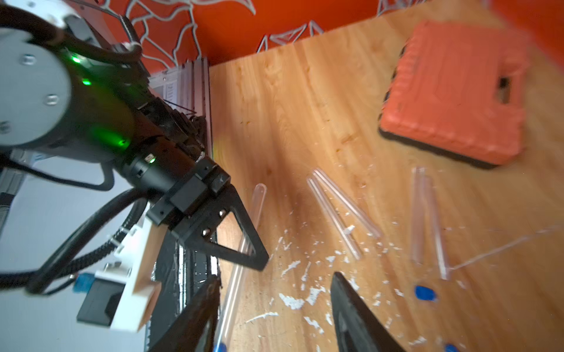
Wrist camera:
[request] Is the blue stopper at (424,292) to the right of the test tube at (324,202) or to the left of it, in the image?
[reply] Right
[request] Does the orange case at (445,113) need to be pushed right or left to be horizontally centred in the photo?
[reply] Left
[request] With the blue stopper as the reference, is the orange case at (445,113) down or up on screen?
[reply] Up
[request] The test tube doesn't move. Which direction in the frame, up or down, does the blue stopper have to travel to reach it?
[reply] Up
